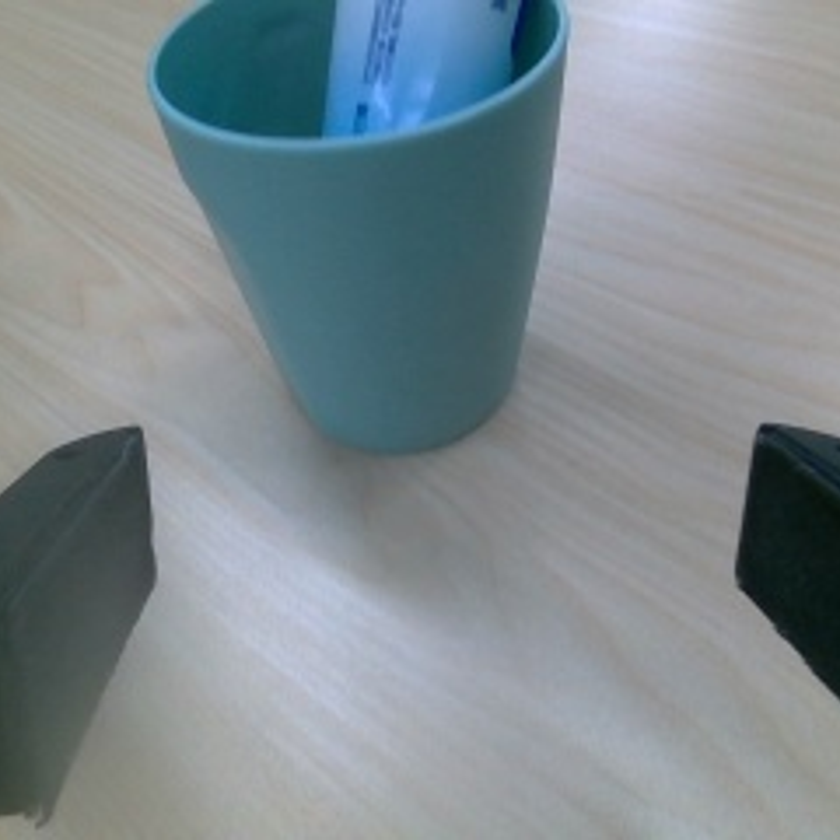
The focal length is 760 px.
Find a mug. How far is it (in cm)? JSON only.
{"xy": [383, 229], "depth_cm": 14.3}
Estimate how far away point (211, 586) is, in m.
0.192
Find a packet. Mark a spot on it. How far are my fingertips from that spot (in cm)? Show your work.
Where the fingertips would meet: at (437, 463), depth ≈ 11.2 cm
Packet: at (425, 54), depth ≈ 15.2 cm
Ahead = object depth - fingertip depth = 15.2 - 11.2 = 4.0 cm
Right of the fingertips ≈ 0.1 cm
Down from the fingertips ≈ -8.0 cm
Total distance = √(ahead² + right² + down²) = √(4.0² + 0.1² + (-8.0)²) = 8.9 cm
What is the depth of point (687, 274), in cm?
24.5
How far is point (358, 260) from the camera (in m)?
0.150
